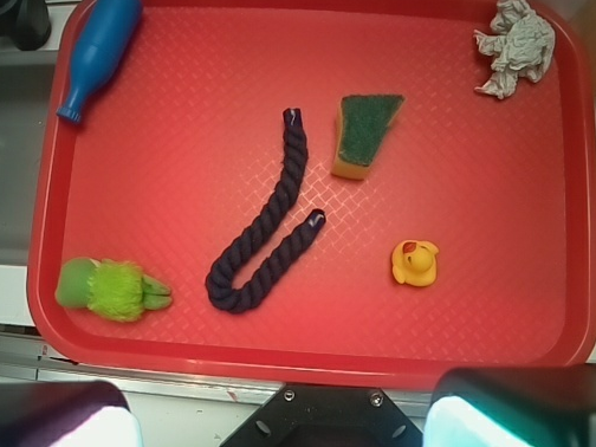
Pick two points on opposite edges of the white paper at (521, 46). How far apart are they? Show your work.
Real size ≈ 5.7 cm
Endpoints: (478, 46), (554, 46)
Size in pixels = 554 − 478 = 76 px
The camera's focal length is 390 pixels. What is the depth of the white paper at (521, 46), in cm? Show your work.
Depth = focal length × real size / size in pixels = 390 × 5.7 / 76 = 29.2 cm
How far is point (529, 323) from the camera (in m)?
0.269
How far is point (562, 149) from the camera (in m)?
0.283
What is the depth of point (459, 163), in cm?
28.2
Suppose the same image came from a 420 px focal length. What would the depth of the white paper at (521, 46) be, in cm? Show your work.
Depth = focal length × real size / size in pixels = 420 × 5.7 / 76 = 31.5 cm
